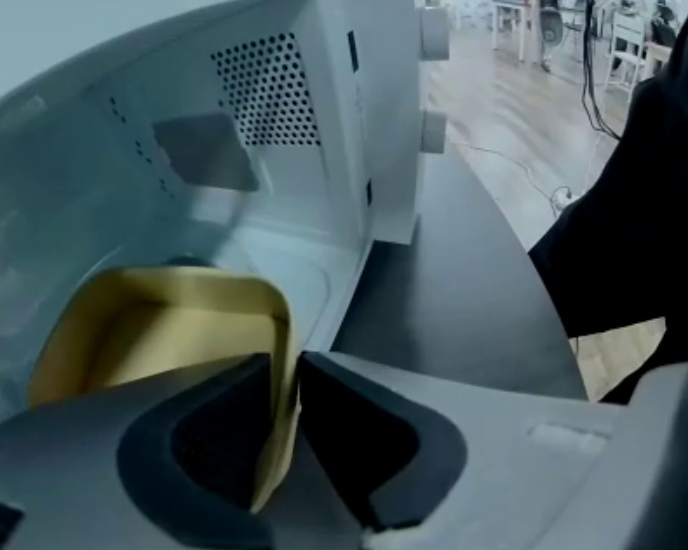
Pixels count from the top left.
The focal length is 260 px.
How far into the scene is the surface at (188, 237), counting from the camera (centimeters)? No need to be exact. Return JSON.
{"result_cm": 23}
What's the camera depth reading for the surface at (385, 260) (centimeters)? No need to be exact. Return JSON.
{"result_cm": 26}
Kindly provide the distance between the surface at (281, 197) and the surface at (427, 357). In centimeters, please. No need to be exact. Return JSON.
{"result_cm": 17}
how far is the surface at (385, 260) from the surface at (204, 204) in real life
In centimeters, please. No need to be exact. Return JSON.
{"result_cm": 19}
